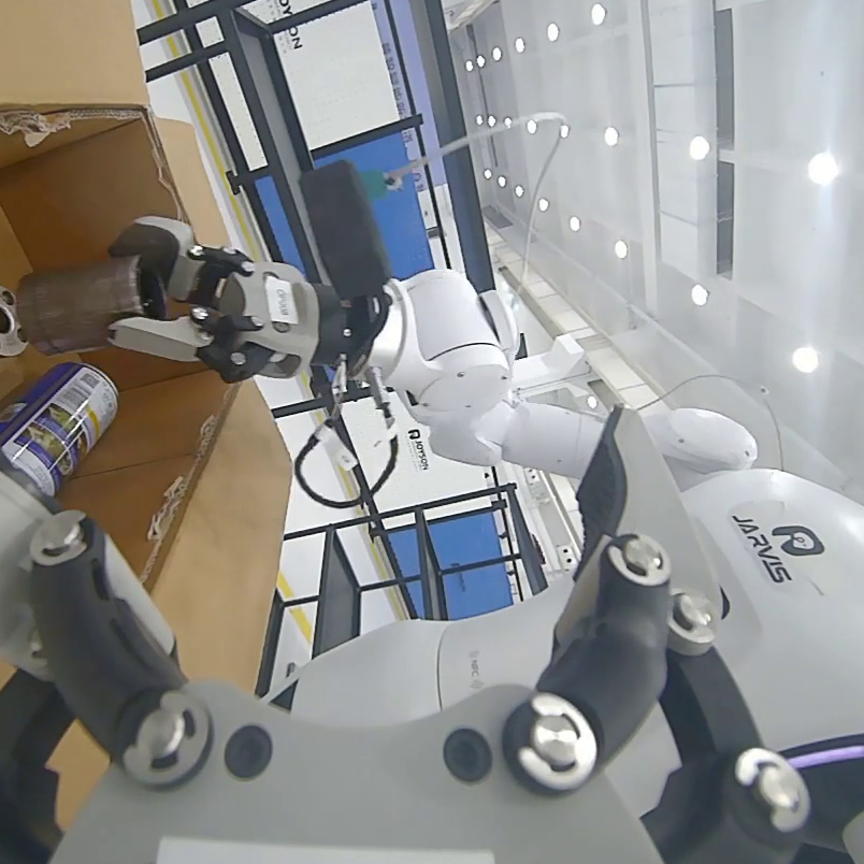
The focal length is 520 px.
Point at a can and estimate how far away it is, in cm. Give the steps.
Pixel: (59, 417)
Opposite edges: (28, 388), (89, 450)
Apparent size = √((89 - 28)² + (450 - 388)²) = 87 px
Physical size ≈ 6.1 cm
Depth = focal length × physical size / apparent size = 520 × 6.1 / 87 = 36.5 cm
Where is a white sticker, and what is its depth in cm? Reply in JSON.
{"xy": [278, 291], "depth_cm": 33.9}
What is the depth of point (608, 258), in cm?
607.5
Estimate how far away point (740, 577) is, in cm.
38.8
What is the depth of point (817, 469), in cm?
439.0
